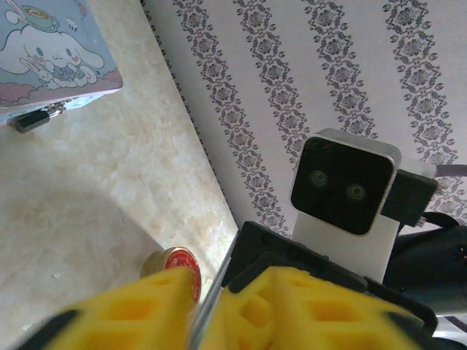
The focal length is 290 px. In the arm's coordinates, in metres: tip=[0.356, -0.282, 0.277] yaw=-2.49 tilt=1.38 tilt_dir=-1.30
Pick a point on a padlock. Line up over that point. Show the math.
Padlock: at (33, 121)
Where the gripper would land: left of the image
Error right in the image ≈ -0.014 m (measured in the arm's xy plane; from this camera angle, the point appears right of the landing spot)
Error up in the image ≈ 0.193 m
Image right, in the arm's axes = (cos(yaw), sin(yaw)) = (cos(-2.49), sin(-2.49)) = (-0.795, -0.606)
Image up, in the arm's axes = (-sin(yaw), cos(yaw)) = (0.606, -0.795)
Move = error right × image right + error up × image up = -0.014 × (-0.795, -0.606) + 0.193 × (0.606, -0.795) = (0.128, -0.145) m
Target = tip + move = (0.356, -0.282) + (0.128, -0.145) = (0.484, -0.427) m
Length of the move = √(0.128² + (-0.145)²) = 0.193 m
Lined up before the move (within 0.02 m)? 0.193 ≥ 0.02, so no
